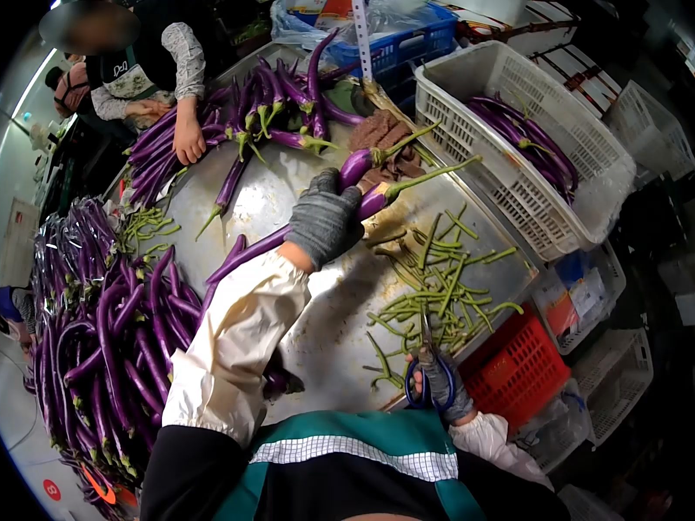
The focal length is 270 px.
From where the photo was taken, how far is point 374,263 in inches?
19.45

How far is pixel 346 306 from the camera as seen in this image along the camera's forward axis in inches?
19.21

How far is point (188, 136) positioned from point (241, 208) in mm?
265

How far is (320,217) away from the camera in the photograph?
0.32m

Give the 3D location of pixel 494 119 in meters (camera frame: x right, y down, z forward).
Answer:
(0.471, -0.467, 0.686)

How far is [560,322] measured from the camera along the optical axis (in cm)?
85.2

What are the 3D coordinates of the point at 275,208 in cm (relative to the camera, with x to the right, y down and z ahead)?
(-15.5, -11.1, 55.3)

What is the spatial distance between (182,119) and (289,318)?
1.942 feet

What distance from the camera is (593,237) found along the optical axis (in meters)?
0.37

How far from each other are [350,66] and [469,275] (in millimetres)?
563

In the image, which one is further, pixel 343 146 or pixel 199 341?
pixel 343 146

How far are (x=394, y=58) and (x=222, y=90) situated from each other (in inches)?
20.27

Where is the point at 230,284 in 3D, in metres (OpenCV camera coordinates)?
(-0.145, 0.029, 0.307)

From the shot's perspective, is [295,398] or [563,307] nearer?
[295,398]

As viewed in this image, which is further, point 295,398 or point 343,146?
point 343,146

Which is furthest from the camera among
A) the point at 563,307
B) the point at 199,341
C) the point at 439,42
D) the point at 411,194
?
the point at 563,307

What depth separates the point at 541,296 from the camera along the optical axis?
35.19 inches

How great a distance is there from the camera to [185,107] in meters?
0.51

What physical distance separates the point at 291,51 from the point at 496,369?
115.3cm

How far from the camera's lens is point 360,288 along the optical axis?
0.49 m

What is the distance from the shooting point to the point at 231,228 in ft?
1.83

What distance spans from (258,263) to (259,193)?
12.01 inches

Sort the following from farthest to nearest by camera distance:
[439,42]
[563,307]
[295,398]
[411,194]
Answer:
[563,307], [439,42], [411,194], [295,398]
